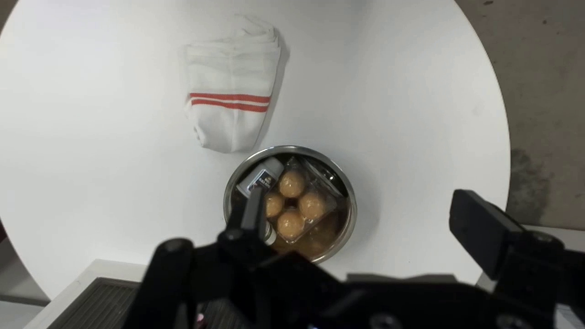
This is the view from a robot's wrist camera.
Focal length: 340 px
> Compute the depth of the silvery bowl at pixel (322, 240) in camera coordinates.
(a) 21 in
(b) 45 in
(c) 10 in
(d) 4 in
(a)
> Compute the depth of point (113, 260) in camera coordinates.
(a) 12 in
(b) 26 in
(b)
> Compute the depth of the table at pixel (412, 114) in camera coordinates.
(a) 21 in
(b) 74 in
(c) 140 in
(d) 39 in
(a)
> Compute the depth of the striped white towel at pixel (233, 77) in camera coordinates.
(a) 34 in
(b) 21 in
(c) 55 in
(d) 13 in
(b)
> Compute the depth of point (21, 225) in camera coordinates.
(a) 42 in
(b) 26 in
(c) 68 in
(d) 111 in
(b)
